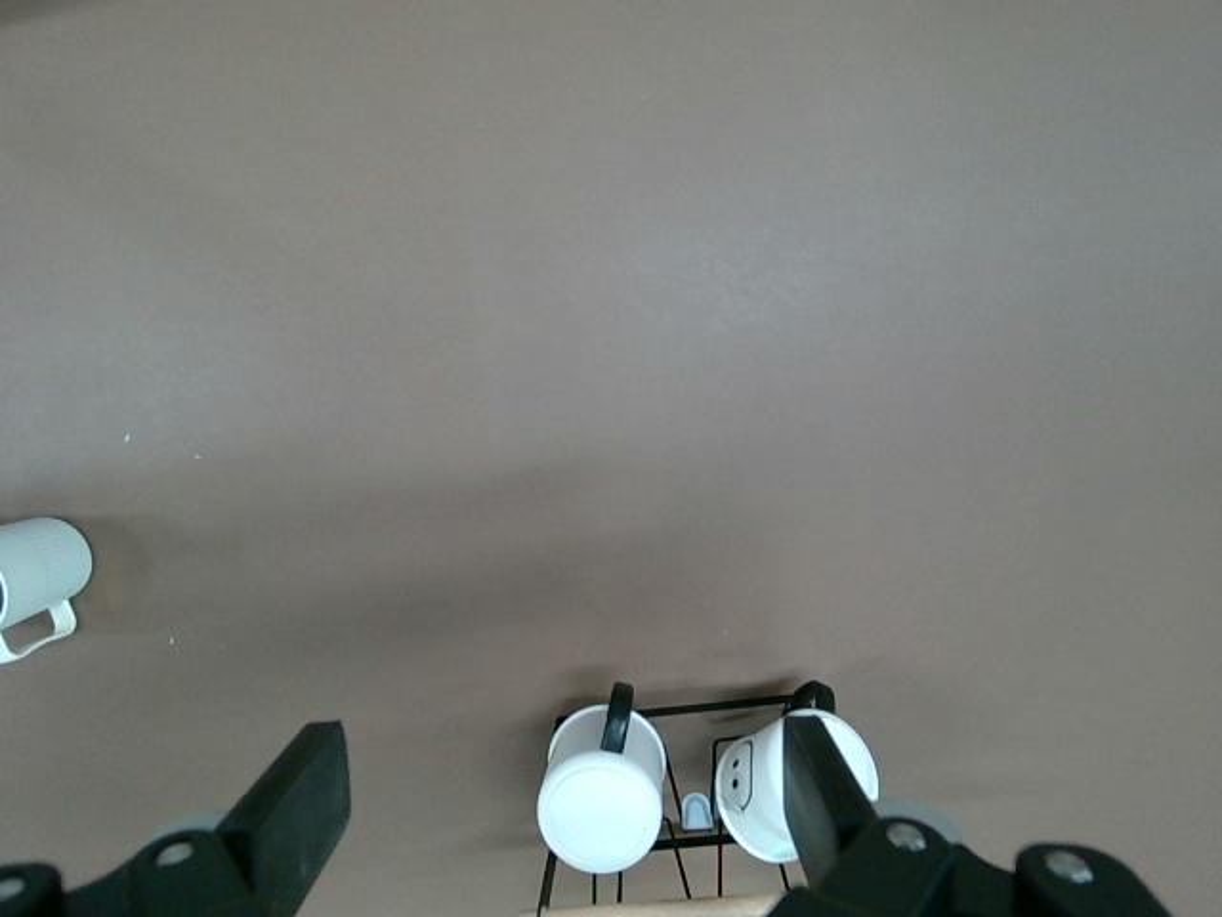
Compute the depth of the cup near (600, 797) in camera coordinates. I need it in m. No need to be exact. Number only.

0.52

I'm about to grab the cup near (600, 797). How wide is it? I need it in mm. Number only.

84

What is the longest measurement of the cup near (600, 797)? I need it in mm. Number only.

130

